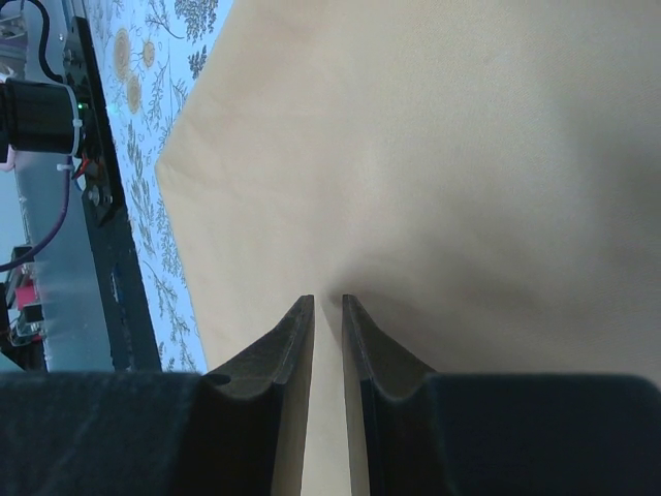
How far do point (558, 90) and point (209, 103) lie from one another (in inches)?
6.70

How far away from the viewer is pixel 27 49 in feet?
1.918

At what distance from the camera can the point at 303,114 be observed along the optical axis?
172 mm

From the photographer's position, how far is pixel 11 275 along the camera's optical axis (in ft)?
2.567

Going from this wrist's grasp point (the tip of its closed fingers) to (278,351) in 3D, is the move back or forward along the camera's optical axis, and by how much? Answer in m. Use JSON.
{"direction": "back", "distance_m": 0.059}

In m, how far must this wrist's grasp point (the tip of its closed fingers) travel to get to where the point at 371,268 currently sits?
0.021

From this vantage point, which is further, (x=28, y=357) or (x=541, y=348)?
(x=28, y=357)

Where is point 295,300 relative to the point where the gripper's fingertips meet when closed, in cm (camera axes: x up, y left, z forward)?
(-0.3, 1.5, 3.6)

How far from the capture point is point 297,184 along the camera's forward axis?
0.178 metres

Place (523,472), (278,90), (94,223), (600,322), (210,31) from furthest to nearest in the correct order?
(94,223), (210,31), (278,90), (600,322), (523,472)

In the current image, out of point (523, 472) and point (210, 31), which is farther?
point (210, 31)

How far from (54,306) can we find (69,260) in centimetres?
15.8

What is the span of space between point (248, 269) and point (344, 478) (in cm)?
10.8

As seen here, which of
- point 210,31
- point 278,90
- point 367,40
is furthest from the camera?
point 210,31

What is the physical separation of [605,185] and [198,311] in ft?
0.737

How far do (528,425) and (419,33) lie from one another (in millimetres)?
131

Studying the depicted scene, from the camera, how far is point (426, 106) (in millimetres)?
132

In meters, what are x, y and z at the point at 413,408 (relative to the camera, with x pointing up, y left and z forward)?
(-0.015, -0.008, 0.039)

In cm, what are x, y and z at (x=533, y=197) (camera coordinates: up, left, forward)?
(1.5, -5.6, 11.1)

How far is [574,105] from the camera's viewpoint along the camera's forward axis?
0.102 metres

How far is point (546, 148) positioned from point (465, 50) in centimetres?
3.9

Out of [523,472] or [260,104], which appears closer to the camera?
[523,472]

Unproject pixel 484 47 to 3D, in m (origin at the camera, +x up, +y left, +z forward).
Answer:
(0.060, -0.045, 0.117)

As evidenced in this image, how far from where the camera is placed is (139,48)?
0.961 feet

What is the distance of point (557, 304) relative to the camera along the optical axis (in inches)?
4.31

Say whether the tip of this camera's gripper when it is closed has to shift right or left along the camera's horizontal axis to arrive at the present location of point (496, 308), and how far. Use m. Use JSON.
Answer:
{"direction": "right", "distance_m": 0.051}

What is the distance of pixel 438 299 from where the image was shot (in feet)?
0.439
